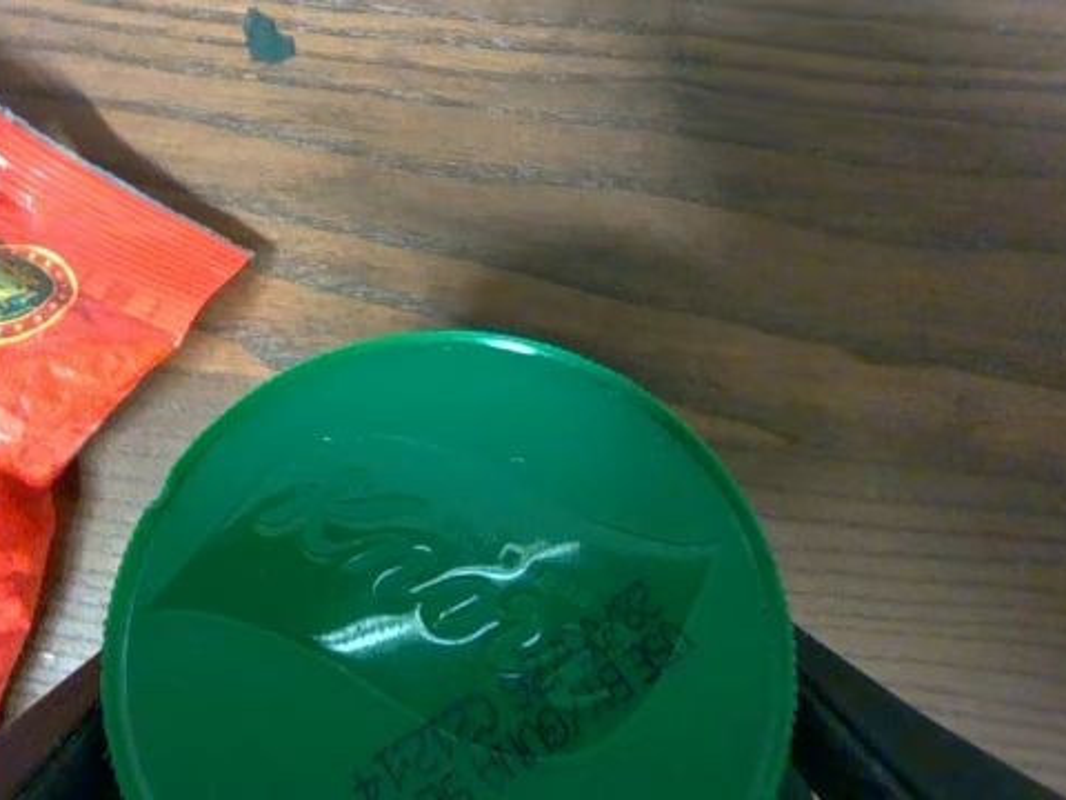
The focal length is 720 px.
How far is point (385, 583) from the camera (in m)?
0.071
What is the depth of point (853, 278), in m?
0.153
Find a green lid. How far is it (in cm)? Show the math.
Pixel: (449, 610)
Endpoints: (123, 566), (773, 566)
Size in pixels = 773 - 123 = 650 px
Actual size: about 6.4 cm
Distance = focal length * actual size / size in pixels = 720 * 6.4 / 650 = 7.1 cm
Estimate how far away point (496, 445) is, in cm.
7.5
